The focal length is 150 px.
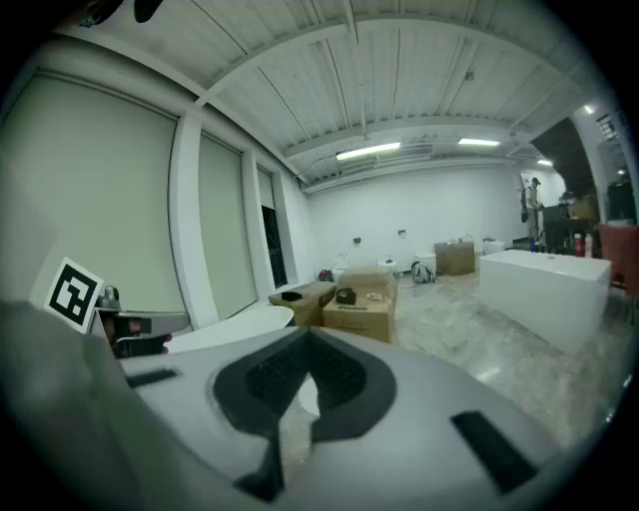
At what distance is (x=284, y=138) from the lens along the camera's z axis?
2.098m

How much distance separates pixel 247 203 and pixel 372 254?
10.060 ft

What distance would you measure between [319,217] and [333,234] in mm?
616

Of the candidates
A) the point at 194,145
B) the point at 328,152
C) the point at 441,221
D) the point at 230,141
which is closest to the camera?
the point at 194,145

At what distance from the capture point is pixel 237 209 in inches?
69.99

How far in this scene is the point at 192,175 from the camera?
1024mm

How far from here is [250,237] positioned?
1899mm

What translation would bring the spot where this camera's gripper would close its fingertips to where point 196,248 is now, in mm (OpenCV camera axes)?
(-946, -104, 940)

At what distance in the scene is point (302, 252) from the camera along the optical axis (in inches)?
117.94

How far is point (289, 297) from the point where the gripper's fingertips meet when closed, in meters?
1.374

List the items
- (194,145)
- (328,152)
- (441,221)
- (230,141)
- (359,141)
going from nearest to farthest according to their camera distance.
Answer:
(194,145)
(230,141)
(359,141)
(328,152)
(441,221)

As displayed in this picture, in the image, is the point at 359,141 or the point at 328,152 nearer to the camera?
the point at 359,141

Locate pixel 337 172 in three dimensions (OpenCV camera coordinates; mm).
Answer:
(637, -2119, 3568)

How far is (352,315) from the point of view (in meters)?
1.126

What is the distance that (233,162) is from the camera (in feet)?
5.676

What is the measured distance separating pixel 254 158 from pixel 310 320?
7.342 ft

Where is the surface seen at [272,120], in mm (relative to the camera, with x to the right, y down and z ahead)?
(-571, -1868, 1643)

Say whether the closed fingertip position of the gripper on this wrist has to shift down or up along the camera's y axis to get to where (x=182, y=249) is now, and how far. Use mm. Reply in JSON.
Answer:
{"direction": "up", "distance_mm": 93}

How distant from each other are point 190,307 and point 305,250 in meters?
2.419

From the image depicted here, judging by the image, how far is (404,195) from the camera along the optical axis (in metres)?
3.303

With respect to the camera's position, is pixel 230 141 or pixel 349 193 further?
pixel 349 193

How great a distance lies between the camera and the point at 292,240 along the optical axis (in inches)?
104.55

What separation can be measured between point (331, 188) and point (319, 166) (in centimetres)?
78.8

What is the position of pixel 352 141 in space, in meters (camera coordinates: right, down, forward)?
(0.743, -2.117, 2.378)

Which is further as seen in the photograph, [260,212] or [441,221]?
[441,221]

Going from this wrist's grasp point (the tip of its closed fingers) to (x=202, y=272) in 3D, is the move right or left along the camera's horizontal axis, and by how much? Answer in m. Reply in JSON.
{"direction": "left", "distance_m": 0.902}

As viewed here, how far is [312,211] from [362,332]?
3.474 metres
